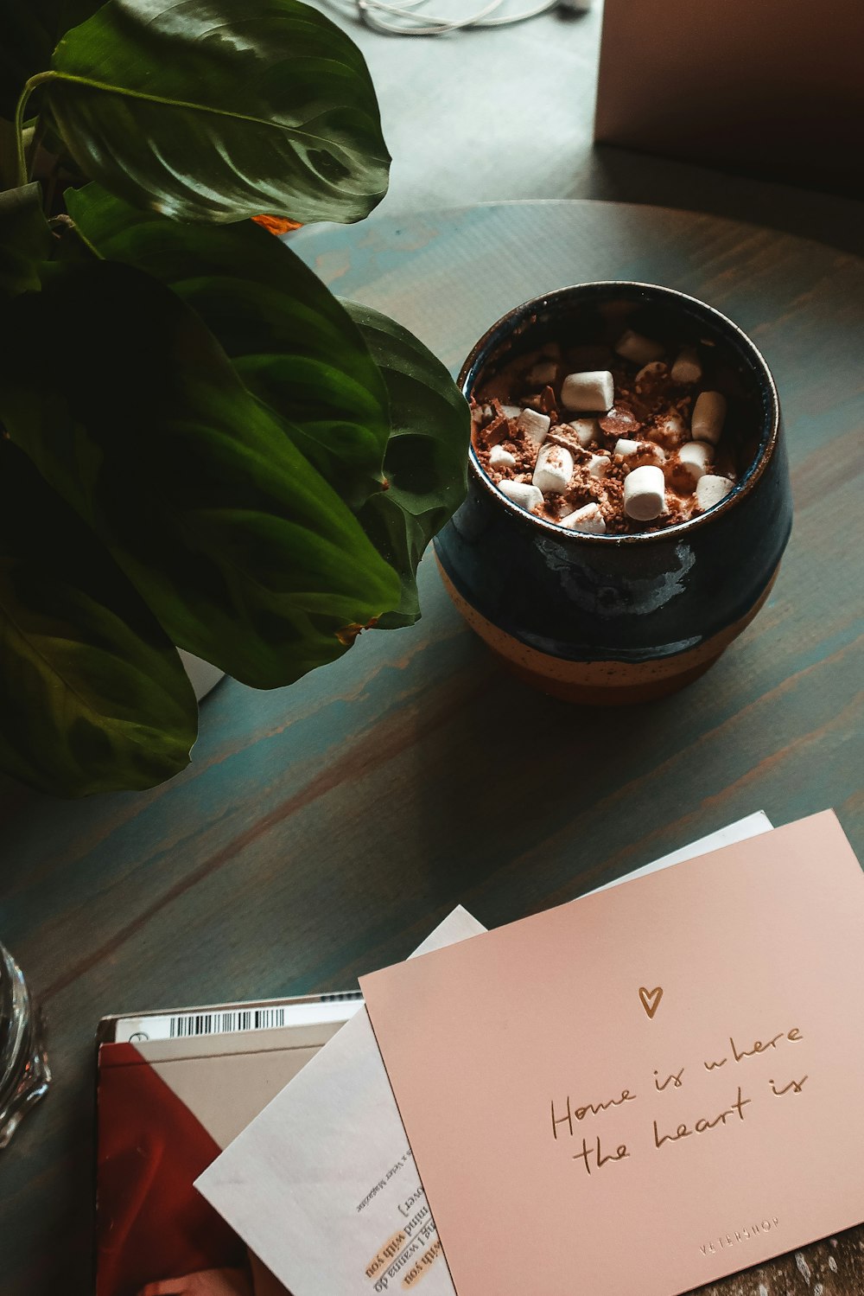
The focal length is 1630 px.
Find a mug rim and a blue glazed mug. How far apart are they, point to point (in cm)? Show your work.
Mug rim: at (656, 292), depth: about 45.8 cm
Blue glazed mug: at (622, 578), depth: about 41.7 cm
Difference across the image: about 8.4 cm
Depth difference = 45.8 - 41.7 = 4.1 cm
Distance = sqrt(difference across the image^2 + depth difference^2) = sqrt(8.4^2 + 4.1^2) = 9.3 cm
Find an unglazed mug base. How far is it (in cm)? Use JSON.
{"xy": [601, 672], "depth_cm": 44.4}
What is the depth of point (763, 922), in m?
0.454
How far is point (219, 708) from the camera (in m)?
0.506
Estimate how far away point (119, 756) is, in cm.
37.5
